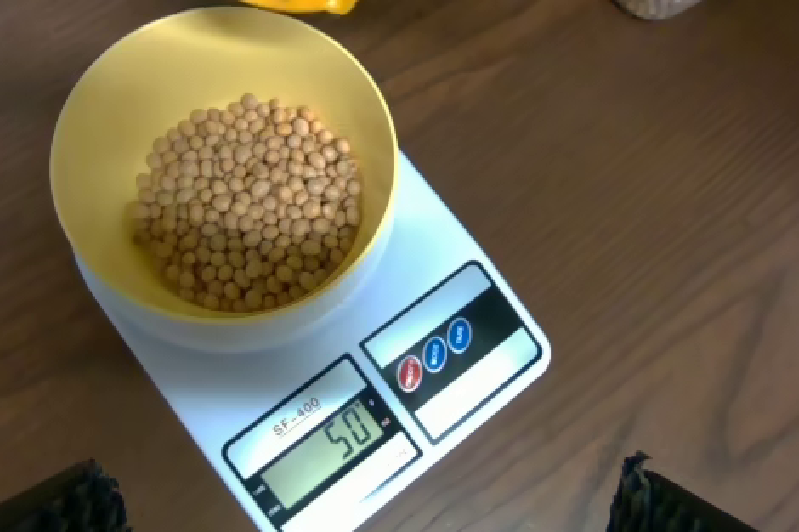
Is 40 centimeters more than the distance from the fingertips to the white scale at [478, 395]? (yes/no) Yes.
Is 30 centimeters more than the distance from the fingertips to the pale yellow bowl at [97, 102]? (yes/no) Yes.
